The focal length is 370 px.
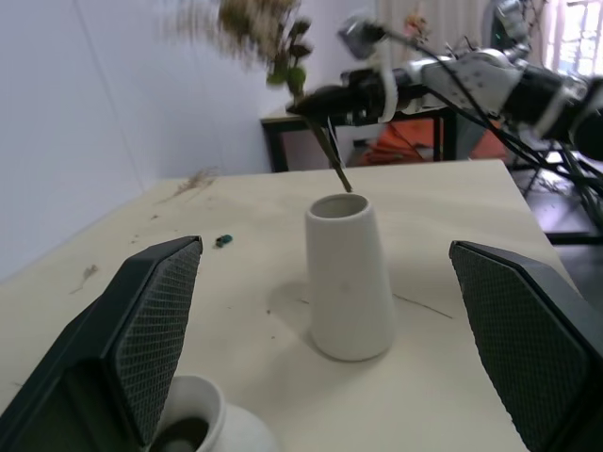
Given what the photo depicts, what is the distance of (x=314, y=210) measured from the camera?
1.007ft

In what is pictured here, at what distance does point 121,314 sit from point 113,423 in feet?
0.06

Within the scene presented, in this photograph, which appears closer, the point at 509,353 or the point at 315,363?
the point at 509,353

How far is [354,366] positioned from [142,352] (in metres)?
0.27

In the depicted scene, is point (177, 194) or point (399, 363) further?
point (177, 194)

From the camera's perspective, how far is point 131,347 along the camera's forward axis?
0.208 ft

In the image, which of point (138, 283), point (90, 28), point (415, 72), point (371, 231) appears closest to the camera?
point (138, 283)

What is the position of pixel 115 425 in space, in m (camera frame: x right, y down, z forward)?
(-0.032, 0.035, 0.064)

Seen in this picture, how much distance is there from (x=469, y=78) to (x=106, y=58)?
2.378 feet

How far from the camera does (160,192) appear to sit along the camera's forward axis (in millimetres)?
862

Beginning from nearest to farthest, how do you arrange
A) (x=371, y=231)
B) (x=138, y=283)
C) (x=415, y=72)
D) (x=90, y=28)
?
(x=138, y=283) < (x=371, y=231) < (x=415, y=72) < (x=90, y=28)

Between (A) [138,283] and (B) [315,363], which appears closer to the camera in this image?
(A) [138,283]

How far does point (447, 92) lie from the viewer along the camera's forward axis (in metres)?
0.40

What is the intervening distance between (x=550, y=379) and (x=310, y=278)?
0.26 metres

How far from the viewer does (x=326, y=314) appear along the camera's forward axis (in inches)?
12.31

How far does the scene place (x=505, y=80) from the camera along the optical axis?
362 millimetres

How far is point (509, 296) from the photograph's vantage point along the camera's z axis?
7.7 cm

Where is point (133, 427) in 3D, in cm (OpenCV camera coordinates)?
(-3.0, 3.6, 6.6)

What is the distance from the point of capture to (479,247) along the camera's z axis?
0.310 ft

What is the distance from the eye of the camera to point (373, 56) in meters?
0.37

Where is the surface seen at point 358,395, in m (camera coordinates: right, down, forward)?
(0.044, 0.131, 0.288)

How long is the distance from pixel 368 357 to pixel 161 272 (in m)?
0.27

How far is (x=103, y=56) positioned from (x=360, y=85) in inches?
25.07
